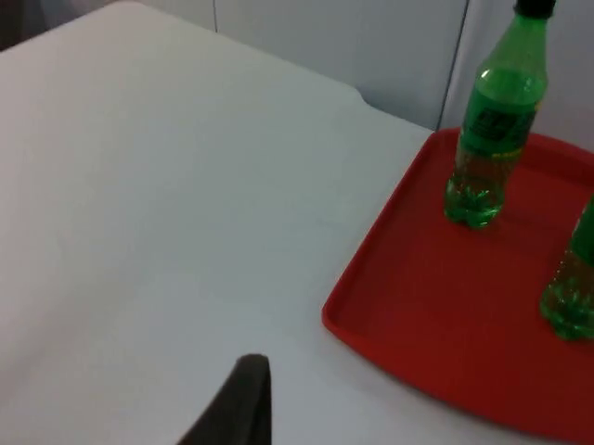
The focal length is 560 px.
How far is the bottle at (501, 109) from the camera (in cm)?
48.5
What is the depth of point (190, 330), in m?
0.514
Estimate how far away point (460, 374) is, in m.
0.480
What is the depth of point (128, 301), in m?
0.537
